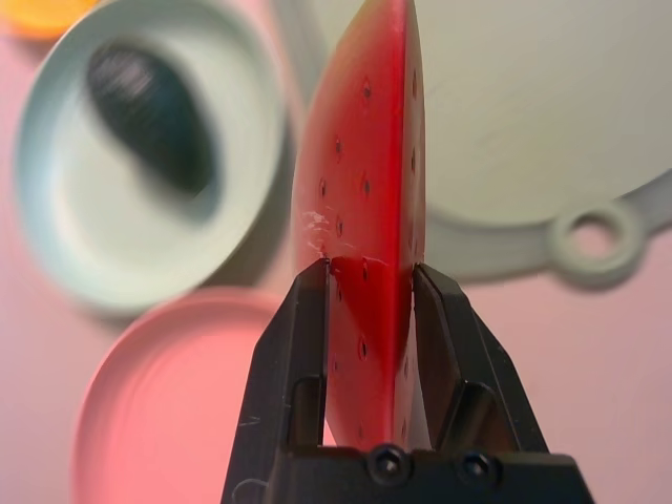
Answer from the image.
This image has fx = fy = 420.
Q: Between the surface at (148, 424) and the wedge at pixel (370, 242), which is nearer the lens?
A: wedge at pixel (370, 242)
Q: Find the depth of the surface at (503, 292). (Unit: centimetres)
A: 19.7
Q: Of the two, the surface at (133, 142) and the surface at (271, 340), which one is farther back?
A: surface at (133, 142)
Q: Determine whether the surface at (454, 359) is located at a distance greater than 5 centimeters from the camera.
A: Yep.
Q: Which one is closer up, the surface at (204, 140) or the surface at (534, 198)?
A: surface at (534, 198)
